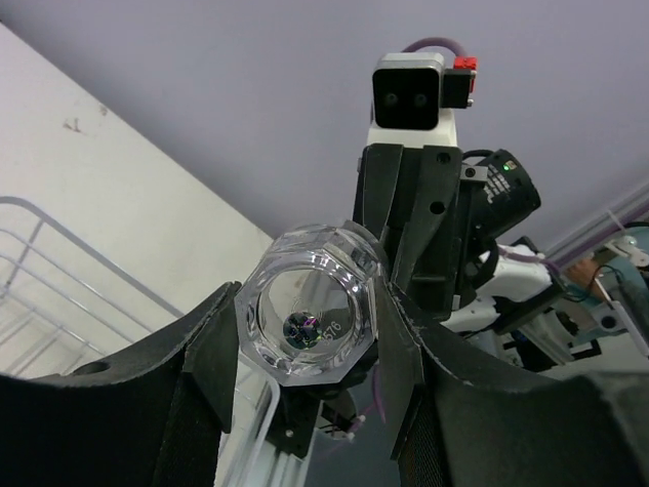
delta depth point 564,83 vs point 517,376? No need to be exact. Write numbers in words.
Fifty centimetres

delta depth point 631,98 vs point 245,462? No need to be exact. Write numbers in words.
Twelve centimetres

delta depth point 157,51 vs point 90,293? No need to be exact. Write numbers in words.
Twenty-one centimetres

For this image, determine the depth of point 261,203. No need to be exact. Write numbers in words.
Seventy-seven centimetres

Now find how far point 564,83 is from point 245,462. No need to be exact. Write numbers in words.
Sixty-six centimetres

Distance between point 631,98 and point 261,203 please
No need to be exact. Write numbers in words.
Sixty-one centimetres

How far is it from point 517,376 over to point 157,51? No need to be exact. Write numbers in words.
Seventy-five centimetres

